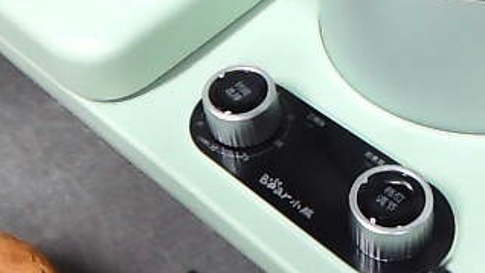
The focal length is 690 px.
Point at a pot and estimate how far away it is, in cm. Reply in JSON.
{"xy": [440, 8], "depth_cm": 25.3}
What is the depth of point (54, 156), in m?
0.385
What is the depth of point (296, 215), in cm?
28.7
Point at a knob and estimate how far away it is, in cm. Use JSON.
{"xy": [391, 202], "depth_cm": 26.7}
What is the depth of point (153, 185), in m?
0.369
